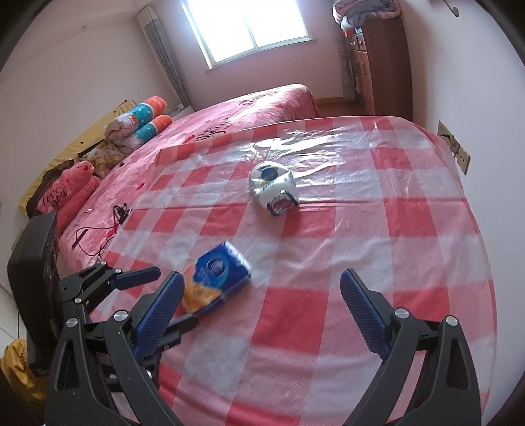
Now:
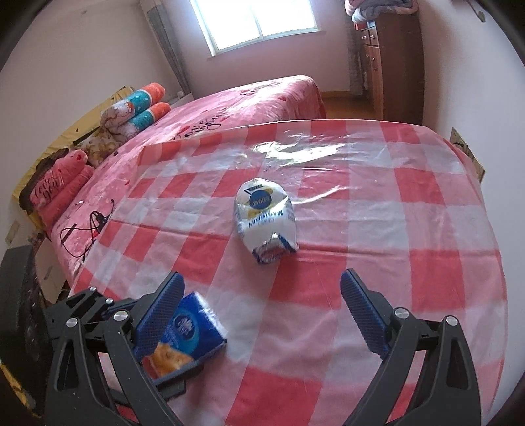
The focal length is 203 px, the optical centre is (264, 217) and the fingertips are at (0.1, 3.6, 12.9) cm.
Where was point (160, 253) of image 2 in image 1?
[188, 223]
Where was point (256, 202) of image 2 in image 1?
[266, 176]
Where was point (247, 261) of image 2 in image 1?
[262, 215]
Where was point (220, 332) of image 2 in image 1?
[246, 266]
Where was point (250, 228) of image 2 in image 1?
[264, 190]
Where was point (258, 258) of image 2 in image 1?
[271, 209]
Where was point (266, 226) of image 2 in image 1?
[276, 187]
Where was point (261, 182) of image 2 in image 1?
[269, 163]
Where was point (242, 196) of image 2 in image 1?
[256, 173]
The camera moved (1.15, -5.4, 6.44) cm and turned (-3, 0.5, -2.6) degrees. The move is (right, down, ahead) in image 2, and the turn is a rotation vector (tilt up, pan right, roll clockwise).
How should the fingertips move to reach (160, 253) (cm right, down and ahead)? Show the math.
Same point in image 1: (188, 223)
Lens distortion: too large to triangulate
Depth by eye: about 21.7 cm
Right of the camera: about -12.5 cm
Down from the camera: about 4.4 cm
From the fingertips = (right, down, depth) - fingertips = (-12.5, 4.4, 21.7) - (0.1, 3.6, 12.9) = (-12.6, 0.8, 8.8) cm
If I closed now, would that point be between the fingertips? no
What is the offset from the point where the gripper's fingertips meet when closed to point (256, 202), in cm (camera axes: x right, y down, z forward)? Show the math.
Same point in image 1: (266, 176)
Lens distortion: small
Corrected for the turn = (266, 176) rotated by (3, -0.5, 2.6) degrees = (266, 165)
Parallax in y = 165 - 202 = -37 px
Pixels from centre = 165 - 217 = -52 px
Depth = (focal length * move down - pixels from centre * move ahead) / parallax = (203 * (-5.4) - (-52) * 6.44) / (-37) = (-1096.2 - (-334.88)) / (-37) = -761.32 / (-37) = 20.6 cm
Right of the camera = (x - centre x) * depth / focal length = (256 - 264) * 20.6 / 203 = -0.8 cm
Down from the camera = (y - centre y) * depth / focal length = (202 - 217) * 20.6 / 203 = -1.5 cm
From the fingertips = (right, down, depth) - fingertips = (-0.8, -1.5, 20.6) - (0.1, 3.6, 12.9) = (-0.9, -5.1, 7.7) cm
If I closed now, would that point be between the fingertips? no
